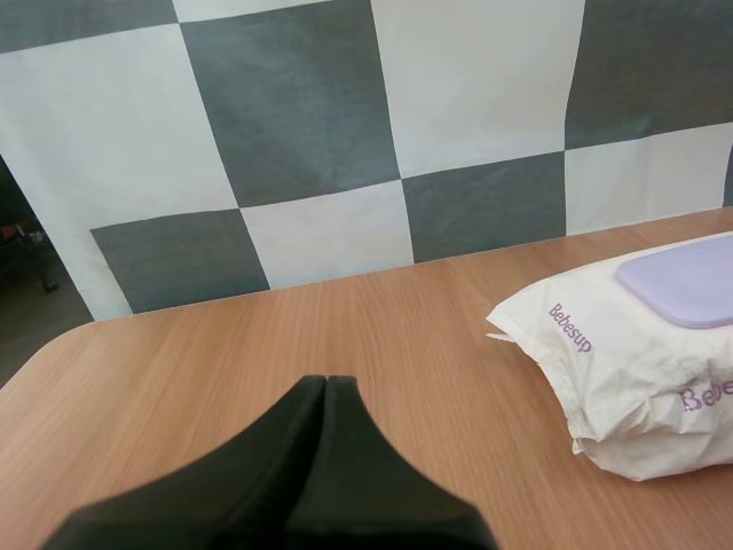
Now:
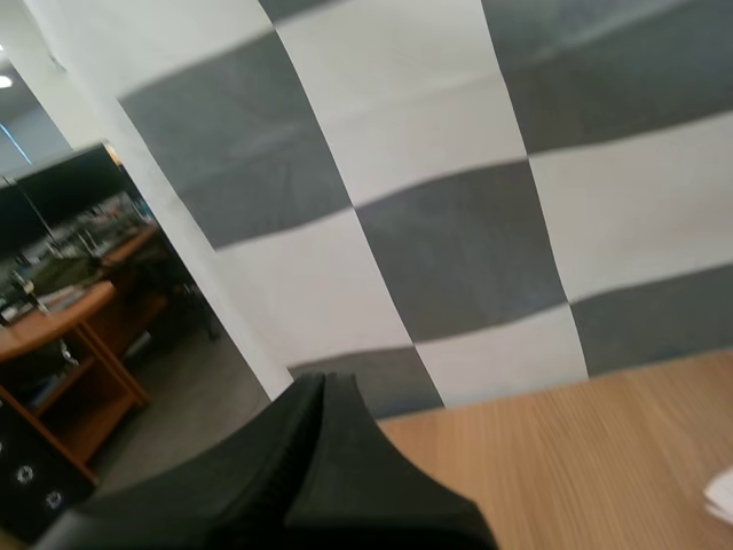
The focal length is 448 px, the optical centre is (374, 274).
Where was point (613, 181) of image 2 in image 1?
[448, 40]
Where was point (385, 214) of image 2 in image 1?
[216, 42]
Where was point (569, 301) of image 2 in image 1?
[402, 177]
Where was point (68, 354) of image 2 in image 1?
out of view
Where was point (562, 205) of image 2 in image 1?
[401, 63]
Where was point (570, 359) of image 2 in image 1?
[398, 241]
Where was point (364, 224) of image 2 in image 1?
[191, 49]
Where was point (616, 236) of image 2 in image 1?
[449, 109]
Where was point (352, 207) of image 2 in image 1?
[177, 24]
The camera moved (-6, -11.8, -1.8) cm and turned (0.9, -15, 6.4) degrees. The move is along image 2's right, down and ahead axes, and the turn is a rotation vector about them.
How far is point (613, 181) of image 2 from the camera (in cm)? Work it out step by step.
Same point in image 1: (448, 40)
Lens distortion: small
Without the rotation = (448, 40) rotated by (-0.9, 15, -6.4) degrees = (546, 18)
Parallax in y = 18 - 181 = -163 px
Pixels from centre = 18 - 274 = -256 px
Depth = (focal length * move down - pixels from centre * move ahead) / parallax = (448 * (-11.8) - (-256) * (-1.8)) / (-163) = (-5286.4 - 460.8) / (-163) = -5747.2 / (-163) = 35.3 cm
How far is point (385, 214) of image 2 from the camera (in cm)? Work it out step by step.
Same point in image 1: (216, 42)
Lens distortion: small
Without the rotation = (216, 42) rotated by (-0.9, 15, -6.4) degrees = (317, 76)
Parallax in y = 76 - 214 = -138 px
Pixels from centre = 76 - 274 = -198 px
Depth = (focal length * move down - pixels from centre * move ahead) / parallax = (448 * (-11.8) - (-198) * (-1.8)) / (-138) = (-5286.4 - 356.4) / (-138) = -5642.8 / (-138) = 40.9 cm
